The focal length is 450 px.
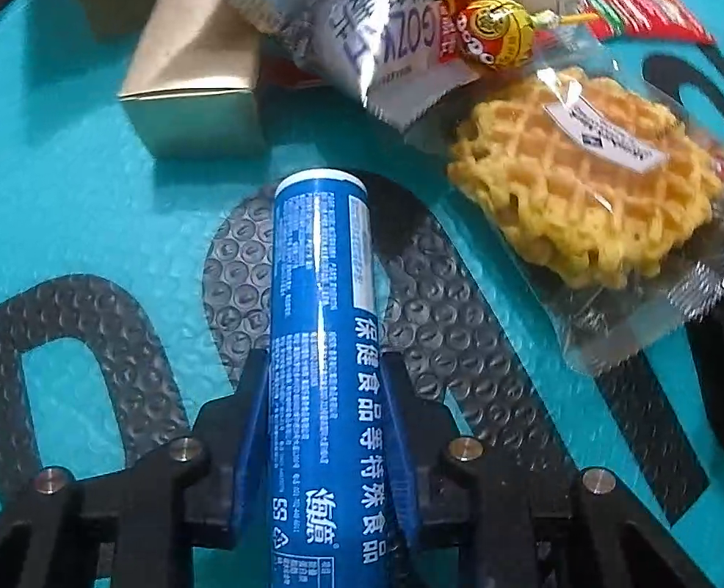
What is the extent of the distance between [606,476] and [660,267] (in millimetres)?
64

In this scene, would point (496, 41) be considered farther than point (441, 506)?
Yes

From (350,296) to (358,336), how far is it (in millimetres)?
10

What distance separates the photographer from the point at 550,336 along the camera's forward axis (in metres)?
0.139

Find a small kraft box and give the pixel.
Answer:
(197, 81)

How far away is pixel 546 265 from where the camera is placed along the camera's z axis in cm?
12.3

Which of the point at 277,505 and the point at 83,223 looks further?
the point at 83,223

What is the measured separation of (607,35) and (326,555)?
0.853 feet

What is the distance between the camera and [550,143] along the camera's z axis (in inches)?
4.76

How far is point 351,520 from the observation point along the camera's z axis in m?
0.089

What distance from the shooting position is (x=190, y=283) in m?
0.138

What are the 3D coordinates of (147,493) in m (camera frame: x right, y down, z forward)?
(-0.035, 0.035, 0.065)

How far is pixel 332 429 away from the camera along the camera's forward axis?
97 millimetres

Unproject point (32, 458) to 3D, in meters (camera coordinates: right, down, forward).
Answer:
(-0.106, 0.058, 0.113)

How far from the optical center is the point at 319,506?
0.293 feet

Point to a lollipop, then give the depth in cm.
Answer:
(491, 33), 11.8 cm

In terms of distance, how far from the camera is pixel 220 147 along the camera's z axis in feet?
0.481

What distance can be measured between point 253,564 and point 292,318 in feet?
0.241

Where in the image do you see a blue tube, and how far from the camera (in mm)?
[322, 382], 100 mm

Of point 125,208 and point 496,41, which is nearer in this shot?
point 496,41
